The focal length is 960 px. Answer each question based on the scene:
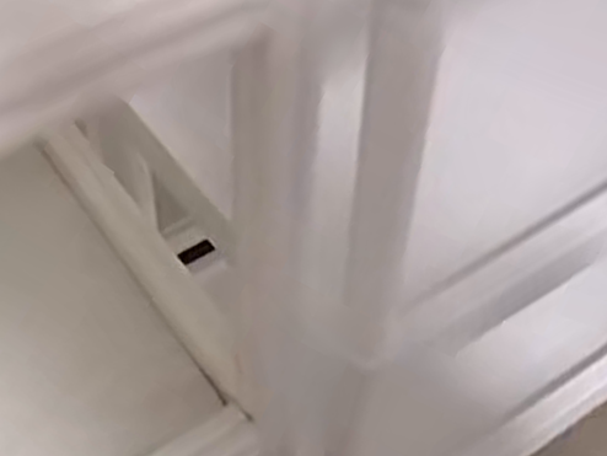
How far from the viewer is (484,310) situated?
1.969ft

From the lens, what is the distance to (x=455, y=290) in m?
0.583

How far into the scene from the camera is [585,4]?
2.598 feet

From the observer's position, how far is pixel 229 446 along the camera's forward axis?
528mm

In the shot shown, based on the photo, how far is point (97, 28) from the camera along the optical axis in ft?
0.921

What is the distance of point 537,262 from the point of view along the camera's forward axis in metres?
0.612

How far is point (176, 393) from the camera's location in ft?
1.825

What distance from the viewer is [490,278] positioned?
0.594 meters
